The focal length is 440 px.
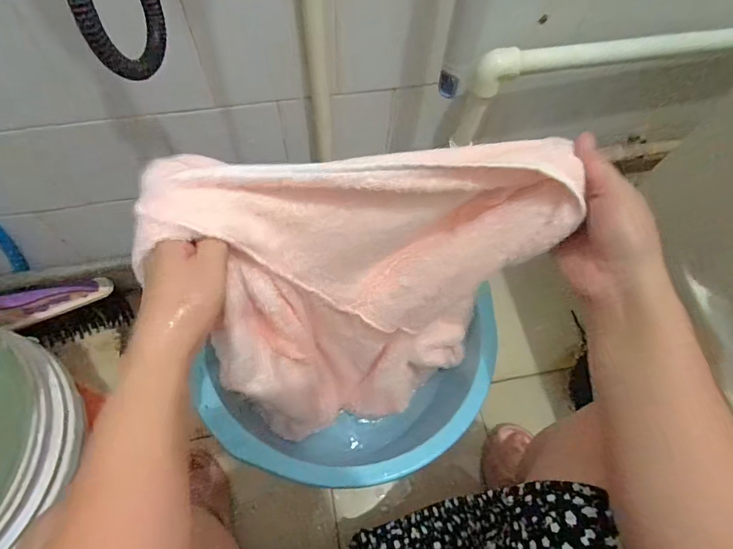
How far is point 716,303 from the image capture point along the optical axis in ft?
1.570

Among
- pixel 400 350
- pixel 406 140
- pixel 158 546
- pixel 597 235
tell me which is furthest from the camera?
pixel 406 140

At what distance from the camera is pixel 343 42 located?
1.622 feet

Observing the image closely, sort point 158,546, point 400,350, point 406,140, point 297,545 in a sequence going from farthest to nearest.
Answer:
1. point 297,545
2. point 406,140
3. point 400,350
4. point 158,546

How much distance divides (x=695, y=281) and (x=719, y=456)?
0.950ft

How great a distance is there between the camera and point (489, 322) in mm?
527

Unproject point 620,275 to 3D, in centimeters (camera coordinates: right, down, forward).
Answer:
(17.4, 0.1, 30.0)

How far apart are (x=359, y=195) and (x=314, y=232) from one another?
0.049 meters

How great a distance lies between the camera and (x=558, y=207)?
32.3 cm

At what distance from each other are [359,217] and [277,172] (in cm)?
7.6

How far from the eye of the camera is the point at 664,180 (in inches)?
20.66

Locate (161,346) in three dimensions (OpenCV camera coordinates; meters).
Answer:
(-0.132, 0.047, 0.282)

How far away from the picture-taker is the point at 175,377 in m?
0.290

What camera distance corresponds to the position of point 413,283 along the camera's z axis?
401 mm

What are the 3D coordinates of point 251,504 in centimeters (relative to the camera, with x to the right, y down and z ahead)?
(-19.6, 39.4, 74.8)

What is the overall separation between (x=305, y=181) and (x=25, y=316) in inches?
28.12

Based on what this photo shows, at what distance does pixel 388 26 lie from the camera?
49.9 centimetres

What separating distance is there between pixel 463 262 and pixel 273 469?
277 mm

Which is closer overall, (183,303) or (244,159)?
(183,303)

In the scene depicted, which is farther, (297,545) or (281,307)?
(297,545)

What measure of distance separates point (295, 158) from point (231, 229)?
1.047 ft

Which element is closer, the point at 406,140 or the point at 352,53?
the point at 352,53

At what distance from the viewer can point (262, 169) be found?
31.7 centimetres
